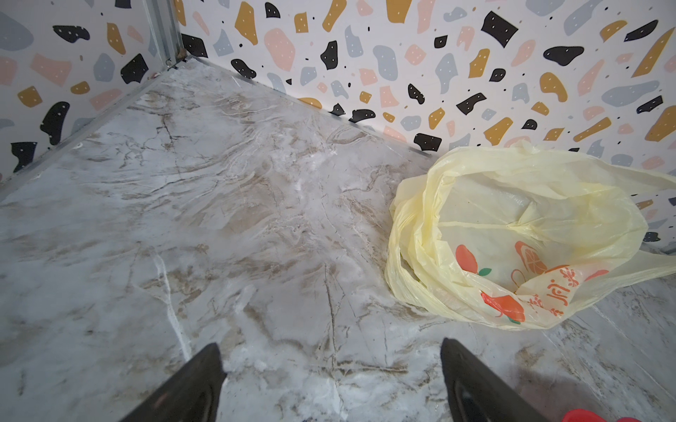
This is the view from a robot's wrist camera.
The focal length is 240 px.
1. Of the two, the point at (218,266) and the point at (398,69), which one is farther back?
the point at (398,69)
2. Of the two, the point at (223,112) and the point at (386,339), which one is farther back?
the point at (223,112)
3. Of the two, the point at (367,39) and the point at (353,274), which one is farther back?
the point at (367,39)
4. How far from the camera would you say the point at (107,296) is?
21.0 centimeters
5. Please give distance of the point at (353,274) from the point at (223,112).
30.5 centimeters
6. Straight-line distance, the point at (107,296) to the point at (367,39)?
46.3 centimeters
